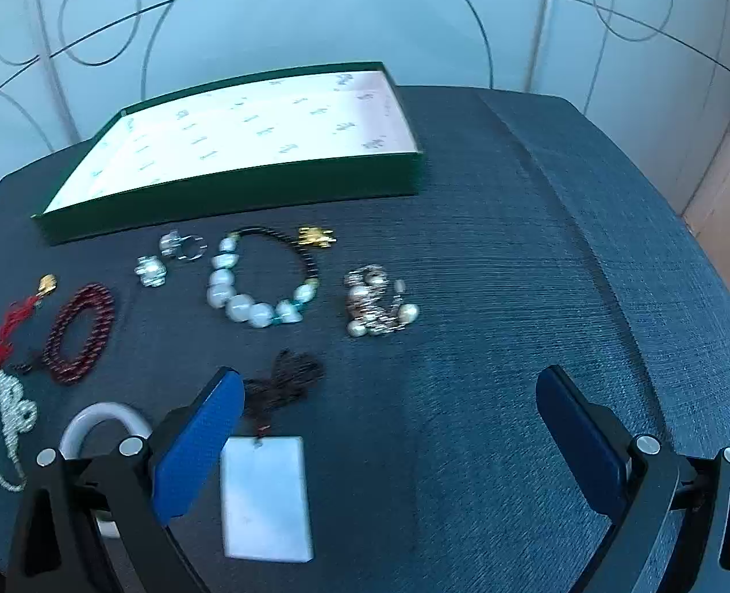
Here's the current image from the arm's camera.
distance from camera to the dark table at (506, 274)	193 millimetres
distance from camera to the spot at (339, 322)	178 millimetres
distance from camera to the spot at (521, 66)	383 millimetres
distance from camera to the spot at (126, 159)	299 millimetres
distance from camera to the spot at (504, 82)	406 millimetres
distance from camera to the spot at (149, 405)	150 millimetres
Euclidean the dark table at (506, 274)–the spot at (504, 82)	378 millimetres
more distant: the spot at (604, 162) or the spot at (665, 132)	the spot at (665, 132)
